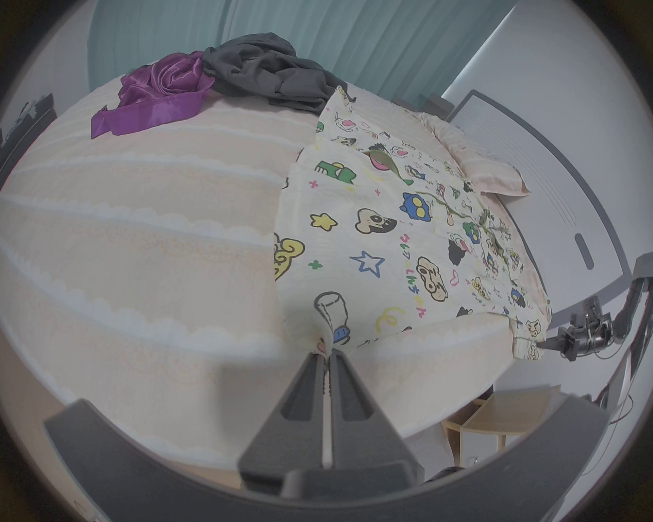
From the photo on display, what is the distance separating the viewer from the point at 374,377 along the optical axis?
10.9cm

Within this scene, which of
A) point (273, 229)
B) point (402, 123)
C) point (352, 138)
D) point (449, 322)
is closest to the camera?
point (273, 229)

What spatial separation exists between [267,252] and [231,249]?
0.03 metres

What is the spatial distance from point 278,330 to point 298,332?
0.01 metres

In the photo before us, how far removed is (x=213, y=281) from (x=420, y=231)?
198 millimetres

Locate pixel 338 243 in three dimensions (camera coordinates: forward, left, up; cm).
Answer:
(13.5, -0.9, 1.4)

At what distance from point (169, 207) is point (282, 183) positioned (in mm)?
103

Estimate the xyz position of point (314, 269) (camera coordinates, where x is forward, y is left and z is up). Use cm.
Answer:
(11.8, 0.8, -0.5)

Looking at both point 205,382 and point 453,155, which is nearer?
point 205,382

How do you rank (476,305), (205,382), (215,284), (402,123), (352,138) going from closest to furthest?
(205,382)
(215,284)
(476,305)
(352,138)
(402,123)

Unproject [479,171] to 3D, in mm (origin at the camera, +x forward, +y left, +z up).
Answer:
(499, -595, 348)

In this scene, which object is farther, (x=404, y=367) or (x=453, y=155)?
(x=453, y=155)

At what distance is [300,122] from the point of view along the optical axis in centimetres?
23.9

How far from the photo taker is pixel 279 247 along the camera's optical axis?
0.12 m

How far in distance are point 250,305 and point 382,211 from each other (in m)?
0.15

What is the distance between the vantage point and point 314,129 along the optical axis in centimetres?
23.9

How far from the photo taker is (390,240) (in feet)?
0.52

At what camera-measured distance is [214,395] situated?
0.07 m

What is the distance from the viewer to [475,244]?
0.871 feet

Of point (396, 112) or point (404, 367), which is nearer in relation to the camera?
point (404, 367)

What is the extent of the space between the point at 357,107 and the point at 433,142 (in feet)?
1.26

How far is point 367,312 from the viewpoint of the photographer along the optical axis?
115 millimetres

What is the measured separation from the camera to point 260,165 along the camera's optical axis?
16.4 centimetres
